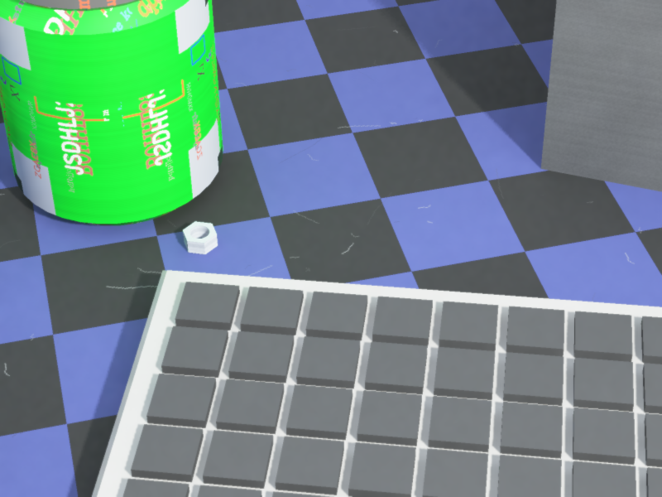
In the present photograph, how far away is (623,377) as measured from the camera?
0.424 m

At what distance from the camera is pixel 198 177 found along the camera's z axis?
50.0 cm

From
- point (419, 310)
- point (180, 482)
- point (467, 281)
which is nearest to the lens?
point (180, 482)

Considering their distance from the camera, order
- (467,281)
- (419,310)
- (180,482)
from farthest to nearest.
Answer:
(467,281) > (419,310) > (180,482)

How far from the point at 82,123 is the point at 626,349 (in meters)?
0.175

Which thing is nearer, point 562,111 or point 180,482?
point 180,482

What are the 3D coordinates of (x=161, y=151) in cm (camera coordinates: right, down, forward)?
(-5.3, -3.0, 48.1)

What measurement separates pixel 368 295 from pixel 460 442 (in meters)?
0.065

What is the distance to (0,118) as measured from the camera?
0.547 m

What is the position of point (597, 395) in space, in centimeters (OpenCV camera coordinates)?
(7.2, 4.0, 41.9)

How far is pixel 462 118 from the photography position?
54.3 cm

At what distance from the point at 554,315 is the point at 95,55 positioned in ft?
0.502

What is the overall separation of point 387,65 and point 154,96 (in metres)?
0.127

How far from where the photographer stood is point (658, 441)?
406mm

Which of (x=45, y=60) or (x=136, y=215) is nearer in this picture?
(x=45, y=60)

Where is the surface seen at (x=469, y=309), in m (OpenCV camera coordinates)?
(0.040, 0.018, 0.445)

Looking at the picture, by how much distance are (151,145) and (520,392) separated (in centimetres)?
14.1

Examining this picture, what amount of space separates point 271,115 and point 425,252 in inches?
3.55

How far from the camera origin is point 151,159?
481 mm

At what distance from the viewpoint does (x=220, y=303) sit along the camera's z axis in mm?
448

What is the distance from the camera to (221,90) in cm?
55.8

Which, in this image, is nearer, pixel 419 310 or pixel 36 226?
pixel 419 310

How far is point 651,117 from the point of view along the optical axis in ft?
1.619
